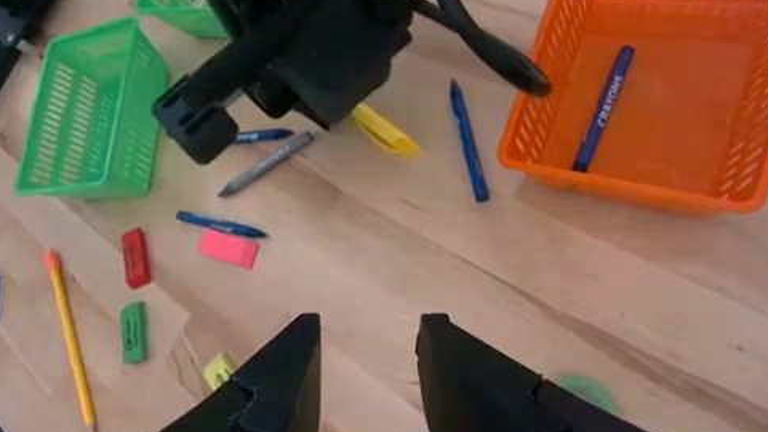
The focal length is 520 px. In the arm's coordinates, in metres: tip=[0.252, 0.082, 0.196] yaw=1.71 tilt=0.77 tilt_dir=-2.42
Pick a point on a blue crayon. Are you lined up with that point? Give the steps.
Blue crayon: at (605, 108)
Where the gripper would land if lowered vertically: (520, 365)
Offset right in the picture ≈ 0.060 m
Offset up in the picture ≈ 0.144 m
Picture right, in the arm's axes = (cos(yaw), sin(yaw)) = (cos(1.71), sin(1.71)) = (-0.139, 0.990)
Picture up, in the arm's axes = (-sin(yaw), cos(yaw)) = (-0.990, -0.139)
Move = offset right × picture right + offset up × picture up = 0.060 × (-0.139, 0.990) + 0.144 × (-0.990, -0.139) = (-0.151, 0.039) m
Goal = tip + move = (0.252, 0.082) + (-0.151, 0.039) = (0.101, 0.121) m
Length of the move = √((-0.151)² + 0.039²) = 0.156 m
Lined up (within 0.02 m)? 0.156 ≥ 0.02, so no
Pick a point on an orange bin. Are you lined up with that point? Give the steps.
Orange bin: at (650, 98)
Where the gripper would land if lowered vertically: (520, 365)
Offset right in the picture ≈ 0.083 m
Offset up in the picture ≈ 0.147 m
Picture right, in the arm's axes = (cos(yaw), sin(yaw)) = (cos(1.71), sin(1.71)) = (-0.139, 0.990)
Picture up, in the arm's axes = (-sin(yaw), cos(yaw)) = (-0.990, -0.139)
Move = offset right × picture right + offset up × picture up = 0.083 × (-0.139, 0.990) + 0.147 × (-0.990, -0.139) = (-0.157, 0.062) m
Goal = tip + move = (0.252, 0.082) + (-0.157, 0.062) = (0.095, 0.144) m
Length of the move = √((-0.157)² + 0.062²) = 0.169 m
Lined up (within 0.02 m)? 0.169 ≥ 0.02, so no
